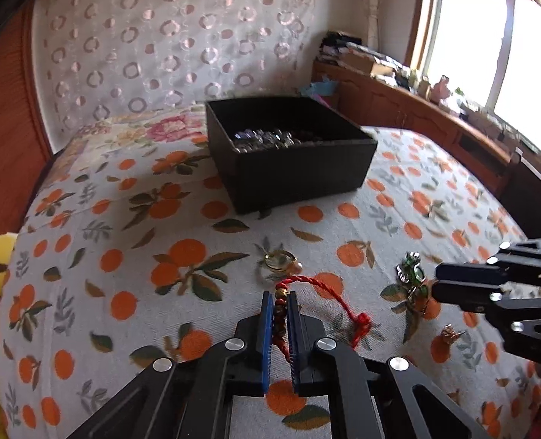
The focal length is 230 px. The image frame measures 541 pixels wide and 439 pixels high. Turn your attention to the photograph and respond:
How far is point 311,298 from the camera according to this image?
138mm

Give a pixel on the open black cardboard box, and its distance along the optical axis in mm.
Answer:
(302,174), 176 mm

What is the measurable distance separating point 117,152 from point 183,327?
37.18 inches

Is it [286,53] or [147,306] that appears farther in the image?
[286,53]

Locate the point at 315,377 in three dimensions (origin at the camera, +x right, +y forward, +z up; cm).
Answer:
(1.4, 6.2, -5.1)

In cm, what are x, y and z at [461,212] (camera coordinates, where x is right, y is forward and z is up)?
(23.7, 22.1, 1.5)

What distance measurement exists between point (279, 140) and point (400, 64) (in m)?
1.985

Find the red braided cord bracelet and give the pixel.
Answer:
[320,299]

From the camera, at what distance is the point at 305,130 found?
26.6 cm

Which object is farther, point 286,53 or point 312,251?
point 286,53

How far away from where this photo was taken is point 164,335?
113 millimetres

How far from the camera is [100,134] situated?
86.2 cm

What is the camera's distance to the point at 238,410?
0.088 m

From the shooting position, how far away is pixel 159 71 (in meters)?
1.434

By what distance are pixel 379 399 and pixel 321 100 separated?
1.493 m

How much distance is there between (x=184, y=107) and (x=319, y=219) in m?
1.237

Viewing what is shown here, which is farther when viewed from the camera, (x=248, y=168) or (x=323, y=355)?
(x=248, y=168)

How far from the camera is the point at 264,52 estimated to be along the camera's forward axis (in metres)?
1.636

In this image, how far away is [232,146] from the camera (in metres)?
0.149
